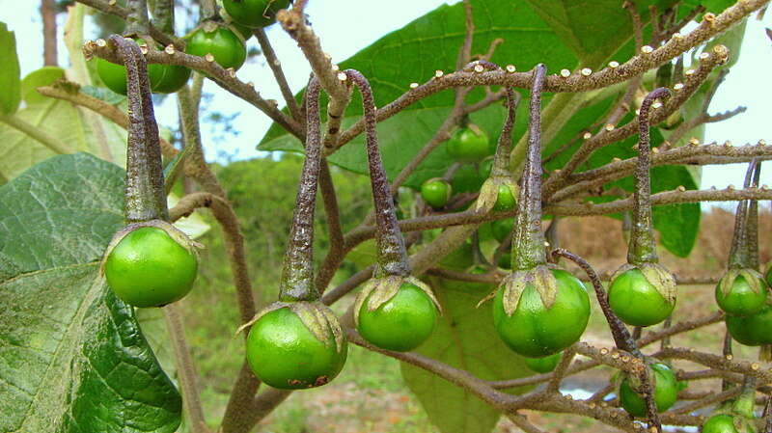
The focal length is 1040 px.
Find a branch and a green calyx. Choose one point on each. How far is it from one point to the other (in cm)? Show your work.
Branch: at (210, 72), depth: about 13.6 cm
Green calyx: at (312, 320), depth: about 12.6 cm
Difference across the image: about 3.4 cm
Depth difference = 13.6 - 12.6 = 1.0 cm
Straight-line distance = sqrt(difference across the image^2 + depth difference^2) = sqrt(3.4^2 + 1.0^2) = 3.5 cm
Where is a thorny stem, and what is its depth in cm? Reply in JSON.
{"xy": [304, 212], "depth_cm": 12.7}
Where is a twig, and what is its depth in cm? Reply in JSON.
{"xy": [278, 73], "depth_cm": 15.7}
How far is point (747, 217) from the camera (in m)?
0.17
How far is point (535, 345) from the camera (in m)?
0.12
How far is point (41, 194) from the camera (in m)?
0.17
